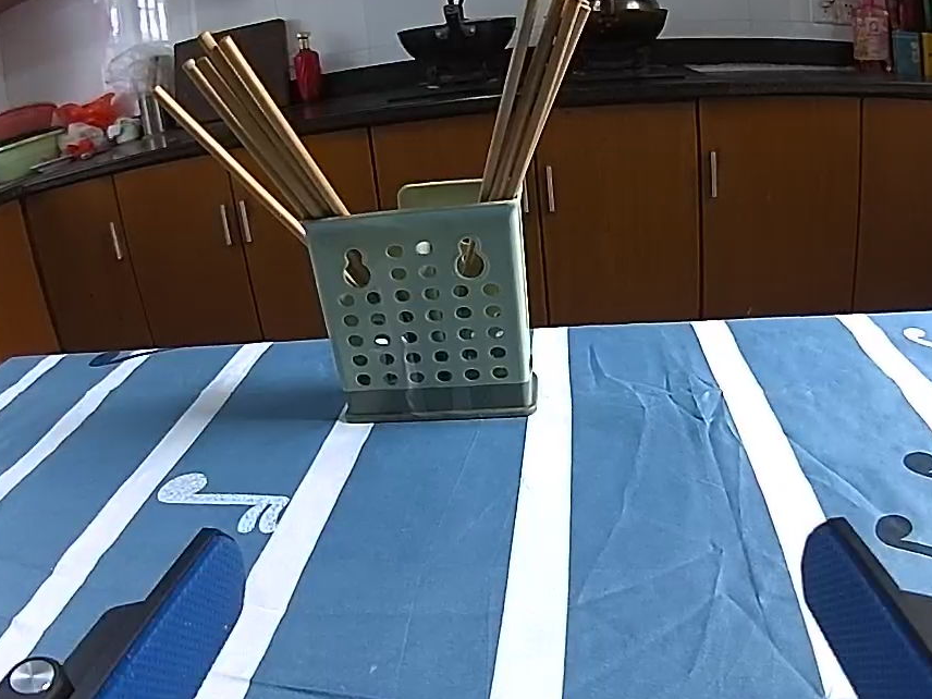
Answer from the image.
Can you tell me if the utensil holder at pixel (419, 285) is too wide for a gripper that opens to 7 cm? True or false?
True.
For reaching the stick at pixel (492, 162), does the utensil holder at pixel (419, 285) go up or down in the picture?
Up.
